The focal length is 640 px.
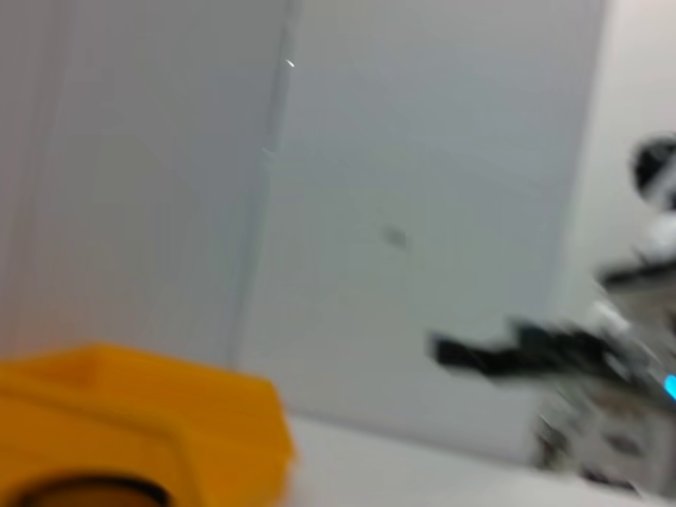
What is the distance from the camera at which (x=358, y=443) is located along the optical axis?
2.680 feet

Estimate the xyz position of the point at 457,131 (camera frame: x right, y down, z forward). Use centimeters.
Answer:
(15.8, -15.6, 80.6)

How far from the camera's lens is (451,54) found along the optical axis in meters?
0.809

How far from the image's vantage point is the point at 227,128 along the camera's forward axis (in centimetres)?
73.7

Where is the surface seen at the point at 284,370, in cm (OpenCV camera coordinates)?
(-6.3, 15.6, 88.0)

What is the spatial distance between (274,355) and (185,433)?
0.450 meters

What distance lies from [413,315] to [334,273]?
0.391 feet

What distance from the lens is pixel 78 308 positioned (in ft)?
1.838

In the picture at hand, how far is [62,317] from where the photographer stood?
0.544 metres

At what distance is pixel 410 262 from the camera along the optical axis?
0.825 metres

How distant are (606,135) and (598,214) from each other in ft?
0.917

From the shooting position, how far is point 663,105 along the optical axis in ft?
7.303

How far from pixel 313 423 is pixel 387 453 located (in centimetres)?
11.9

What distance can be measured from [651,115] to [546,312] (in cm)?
177.9

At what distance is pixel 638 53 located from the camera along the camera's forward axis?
2245mm

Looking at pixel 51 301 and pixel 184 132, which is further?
pixel 184 132

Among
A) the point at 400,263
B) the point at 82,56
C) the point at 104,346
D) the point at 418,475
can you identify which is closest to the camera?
the point at 82,56

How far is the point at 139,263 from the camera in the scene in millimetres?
628

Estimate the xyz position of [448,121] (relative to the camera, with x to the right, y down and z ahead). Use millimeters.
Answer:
(147, -169, 809)

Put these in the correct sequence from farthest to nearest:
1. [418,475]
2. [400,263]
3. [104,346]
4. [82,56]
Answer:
[400,263] > [418,475] > [104,346] > [82,56]

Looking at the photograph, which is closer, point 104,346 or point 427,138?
point 104,346

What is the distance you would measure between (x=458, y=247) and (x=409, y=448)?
0.263 m
